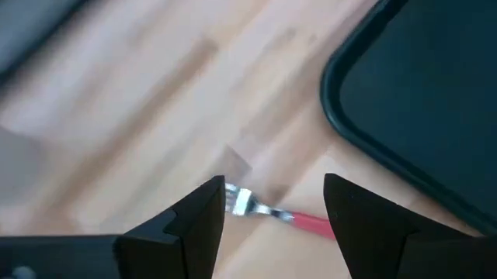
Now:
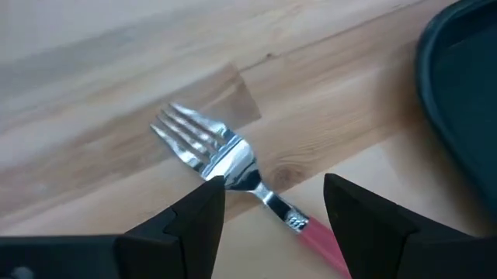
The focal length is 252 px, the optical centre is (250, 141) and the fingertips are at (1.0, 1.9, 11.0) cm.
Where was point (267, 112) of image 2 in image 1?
[254, 163]
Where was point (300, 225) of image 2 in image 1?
[291, 218]
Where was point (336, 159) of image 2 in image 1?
[303, 172]
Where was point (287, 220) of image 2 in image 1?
[283, 218]
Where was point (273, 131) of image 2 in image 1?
[261, 172]
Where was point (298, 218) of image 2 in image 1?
[289, 215]
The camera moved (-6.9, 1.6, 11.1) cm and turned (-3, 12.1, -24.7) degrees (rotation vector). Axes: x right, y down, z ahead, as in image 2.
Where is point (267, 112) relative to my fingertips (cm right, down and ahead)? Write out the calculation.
Match in image 1: (254, 163)
Lens distortion: small
With the camera's turn undone = (254, 163) rotated by (3, -12.1, 24.7) degrees = (195, 139)
Shift in x = 195 - 267 = -72 px
Pixels from centre = 195 - 250 = -55 px
Depth = (focal length * move right - pixels from centre * move ahead) / shift = (252 * (-6.9) - (-55) * 11.1) / (-72) = (-1738.8 - (-610.5)) / (-72) = -1128.3 / (-72) = 15.7 cm
Right of the camera = (x - centre x) * depth / focal length = (267 - 250) * 15.7 / 252 = 1.1 cm
Down from the camera = (y - centre y) * depth / focal length = (112 - 141) * 15.7 / 252 = -1.8 cm
From the fingertips = (right, down, depth) - fingertips = (1.1, -1.8, 15.7) - (1.0, 1.9, 11.0) = (0.1, -3.7, 4.7) cm
Between the fingers? no
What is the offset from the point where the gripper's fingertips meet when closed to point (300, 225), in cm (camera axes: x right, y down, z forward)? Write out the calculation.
Match in image 1: (291, 218)
Lens distortion: small
With the camera's turn undone = (291, 218) rotated by (3, -12.1, 24.7) degrees = (206, 203)
Shift in x = 206 - 300 = -94 px
Pixels from centre = 206 - 250 = -44 px
Depth = (focal length * move right - pixels from centre * move ahead) / shift = (252 * (-6.9) - (-44) * 11.1) / (-94) = (-1738.8 - (-488.4)) / (-94) = -1250.4 / (-94) = 13.3 cm
Right of the camera = (x - centre x) * depth / focal length = (300 - 250) * 13.3 / 252 = 2.6 cm
Down from the camera = (y - centre y) * depth / focal length = (225 - 141) * 13.3 / 252 = 4.4 cm
From the fingertips = (right, down, depth) - fingertips = (2.6, 4.4, 13.3) - (1.0, 1.9, 11.0) = (1.6, 2.5, 2.3) cm
Between the fingers? no
